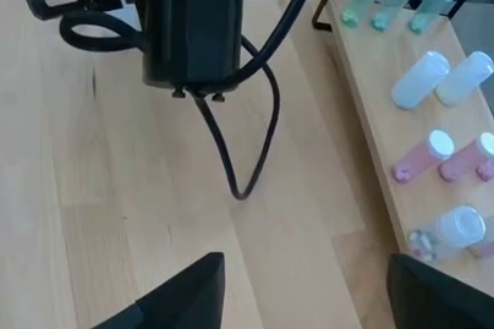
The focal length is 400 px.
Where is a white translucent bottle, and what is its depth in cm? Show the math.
Position in the image: (453, 231)
Opposite edges: (437, 217), (455, 253)
Size in the image = sqrt((455 - 437)^2 + (253 - 217)^2) = 40 px
True size ≈ 3.4 cm
Distance from the camera = focal length * true size / size in the image = 400 * 3.4 / 40 = 34.0 cm
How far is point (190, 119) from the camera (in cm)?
40.4
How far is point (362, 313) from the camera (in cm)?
38.1
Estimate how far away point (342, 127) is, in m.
0.471
